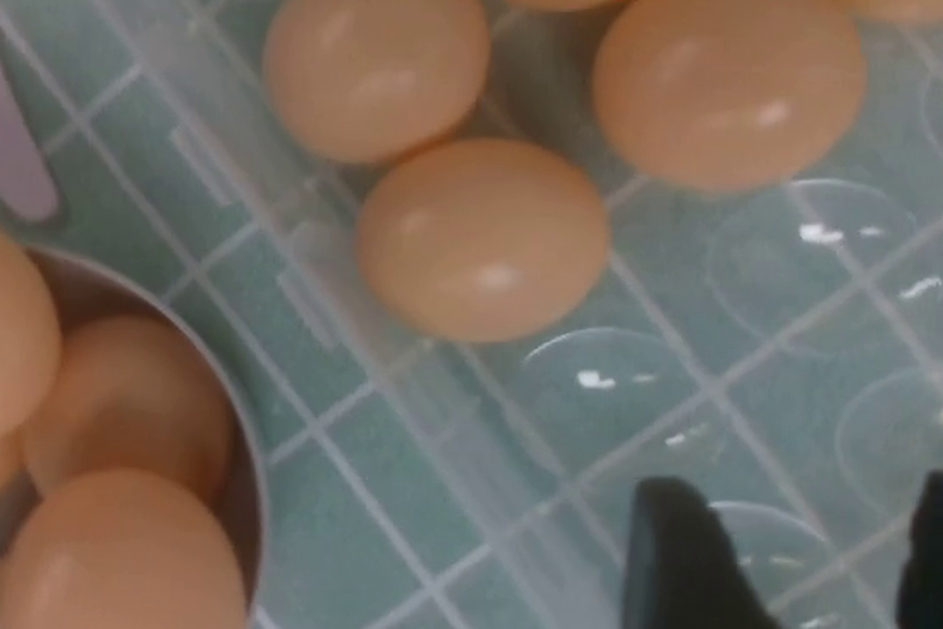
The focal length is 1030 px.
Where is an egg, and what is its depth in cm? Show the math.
Location: (377, 50)
Edges: (272, 98), (482, 8)
Span in the image = sqrt((482 - 272)^2 + (98 - 8)^2) = 228 px
True span: about 4.7 cm
Depth = focal length * true span / span in the image = 1030 * 4.7 / 228 = 21.2 cm
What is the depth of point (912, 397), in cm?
23.5
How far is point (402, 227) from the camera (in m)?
0.208
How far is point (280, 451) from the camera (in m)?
0.259
